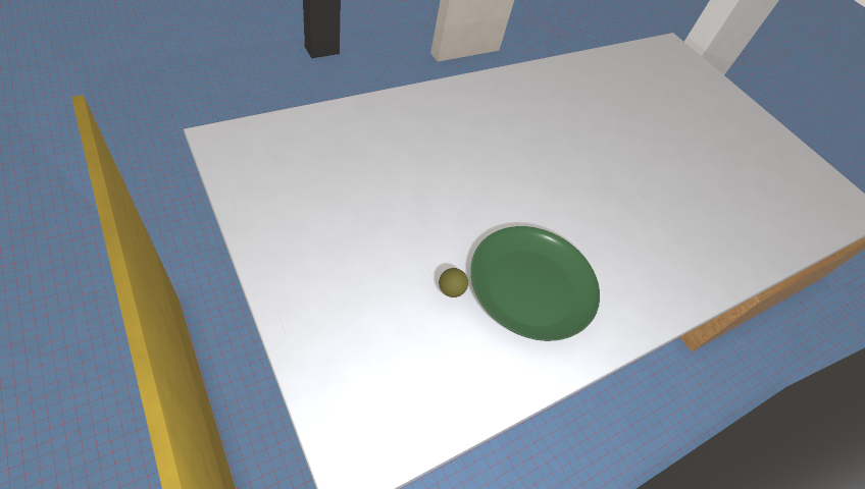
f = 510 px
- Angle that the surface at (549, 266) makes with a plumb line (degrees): 90
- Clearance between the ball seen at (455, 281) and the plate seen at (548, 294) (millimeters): 7
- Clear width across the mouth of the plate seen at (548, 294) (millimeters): 260
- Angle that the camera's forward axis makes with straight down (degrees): 37
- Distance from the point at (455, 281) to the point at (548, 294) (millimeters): 209
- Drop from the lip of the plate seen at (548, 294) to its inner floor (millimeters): 29
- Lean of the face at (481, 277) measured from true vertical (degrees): 65
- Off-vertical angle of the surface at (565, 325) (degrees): 65
